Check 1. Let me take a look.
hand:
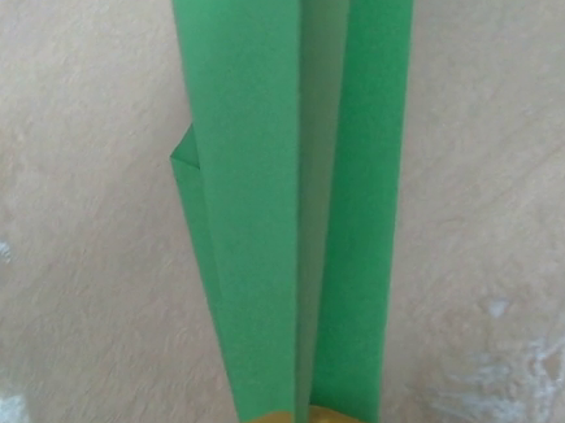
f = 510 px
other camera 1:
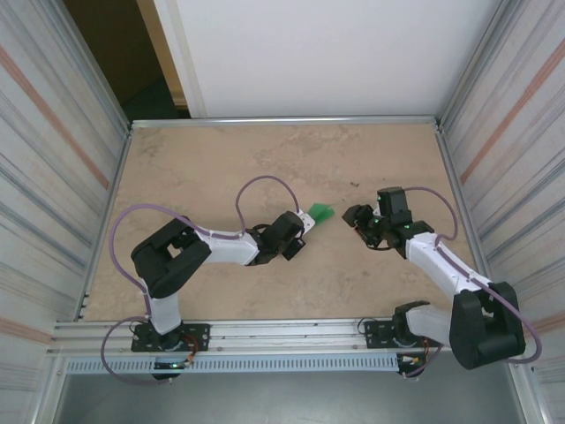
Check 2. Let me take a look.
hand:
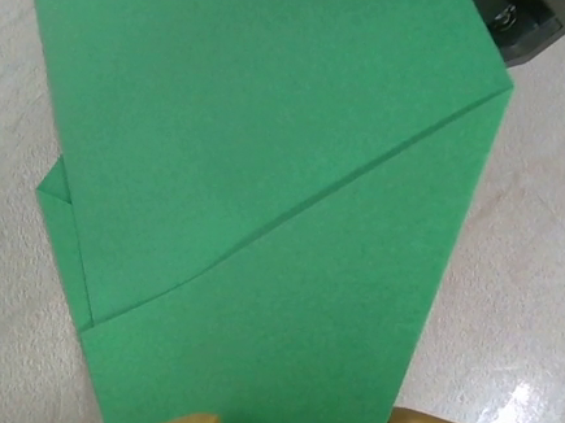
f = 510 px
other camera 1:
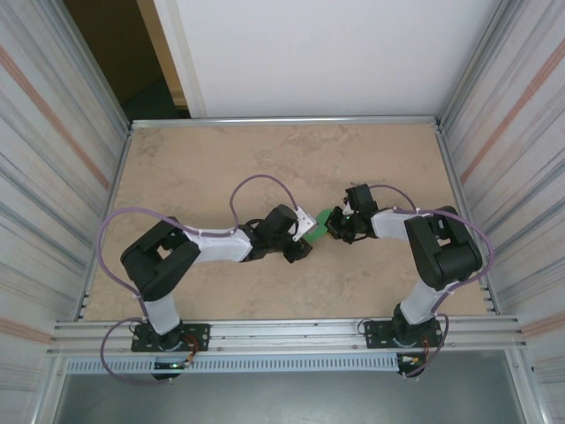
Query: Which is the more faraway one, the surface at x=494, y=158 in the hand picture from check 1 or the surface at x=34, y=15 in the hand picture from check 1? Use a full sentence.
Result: Out of the surface at x=494, y=158 in the hand picture from check 1 and the surface at x=34, y=15 in the hand picture from check 1, the one further from the camera is the surface at x=34, y=15 in the hand picture from check 1.
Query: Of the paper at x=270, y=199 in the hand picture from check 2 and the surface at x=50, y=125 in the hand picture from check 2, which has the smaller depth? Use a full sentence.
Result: The paper at x=270, y=199 in the hand picture from check 2 and the surface at x=50, y=125 in the hand picture from check 2 differ in depth, and the closer of them is the paper at x=270, y=199 in the hand picture from check 2.
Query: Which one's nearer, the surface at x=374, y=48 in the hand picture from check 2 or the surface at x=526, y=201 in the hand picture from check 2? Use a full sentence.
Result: Of the surface at x=374, y=48 in the hand picture from check 2 and the surface at x=526, y=201 in the hand picture from check 2, nearest the camera position is the surface at x=374, y=48 in the hand picture from check 2.
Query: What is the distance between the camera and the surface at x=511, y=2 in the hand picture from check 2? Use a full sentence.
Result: The surface at x=511, y=2 in the hand picture from check 2 is at a depth of 8.6 cm.
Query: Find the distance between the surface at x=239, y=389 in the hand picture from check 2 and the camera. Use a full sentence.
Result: In camera coordinates, the surface at x=239, y=389 in the hand picture from check 2 has a depth of 9.4 cm.
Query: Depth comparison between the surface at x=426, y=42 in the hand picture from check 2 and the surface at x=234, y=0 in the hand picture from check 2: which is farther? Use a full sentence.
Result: Between the surface at x=426, y=42 in the hand picture from check 2 and the surface at x=234, y=0 in the hand picture from check 2, the greater distance from the camera belongs to the surface at x=234, y=0 in the hand picture from check 2.
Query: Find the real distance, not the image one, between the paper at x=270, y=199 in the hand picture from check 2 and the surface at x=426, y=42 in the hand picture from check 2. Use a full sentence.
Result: distance from the paper at x=270, y=199 in the hand picture from check 2 to the surface at x=426, y=42 in the hand picture from check 2 is roughly 3.6 cm
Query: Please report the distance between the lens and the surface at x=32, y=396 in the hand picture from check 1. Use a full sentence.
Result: The surface at x=32, y=396 in the hand picture from check 1 sits 11.6 cm from the camera.
